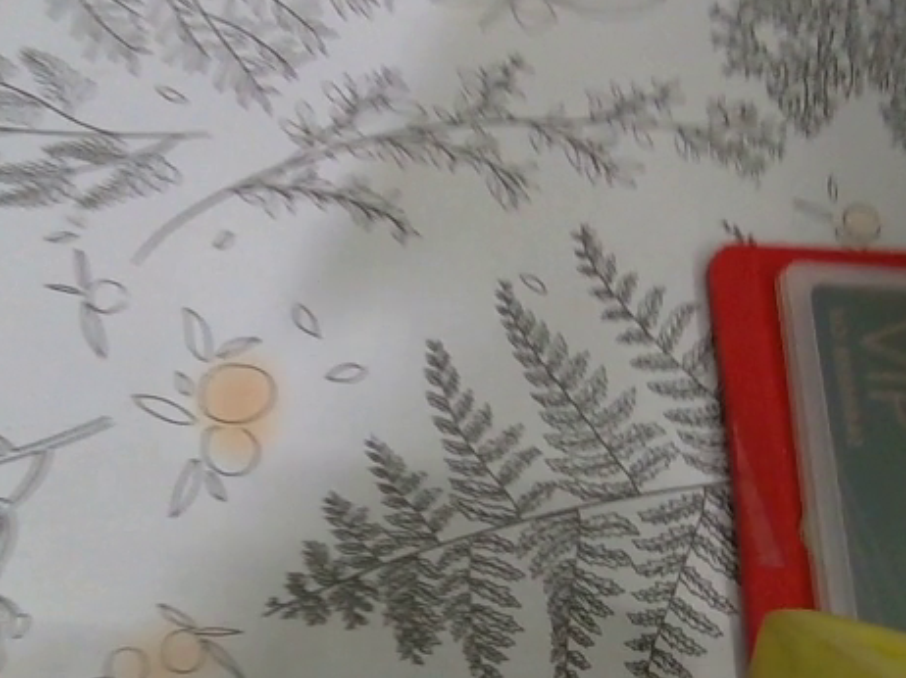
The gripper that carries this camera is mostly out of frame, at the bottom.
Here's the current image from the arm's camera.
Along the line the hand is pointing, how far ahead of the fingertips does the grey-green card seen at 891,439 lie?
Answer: Roughly 4.2 cm.
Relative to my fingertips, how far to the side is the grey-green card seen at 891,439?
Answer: Maybe 8.9 cm right.
